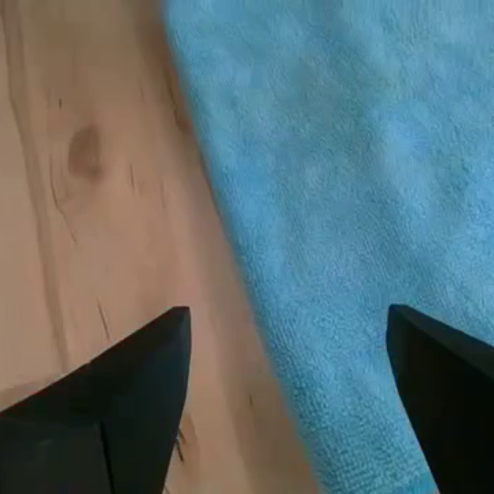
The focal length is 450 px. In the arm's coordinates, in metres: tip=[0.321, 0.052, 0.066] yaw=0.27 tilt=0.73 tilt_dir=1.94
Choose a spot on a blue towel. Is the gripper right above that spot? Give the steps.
Blue towel: at (443, 158)
Going straight down, the gripper lands at: (294, 360)
Error right in the picture ≈ 0.071 m
Error up in the picture ≈ 0.092 m
Picture right, in the arm's axes = (cos(yaw), sin(yaw)) = (cos(0.27), sin(0.27)) = (0.964, 0.267)
Picture up, in the arm's axes = (-sin(yaw), cos(yaw)) = (-0.267, 0.964)
Move = error right · picture right + error up · picture up = 0.071 · (0.964, 0.267) + 0.092 · (-0.267, 0.964) = (0.044, 0.108) m
Goal = tip + move = (0.321, 0.052) + (0.044, 0.108) = (0.365, 0.160) m
Length of the move = √(0.044² + 0.108²) = 0.117 m
Lined up (within 0.02 m)? 0.117 ≥ 0.02, so no
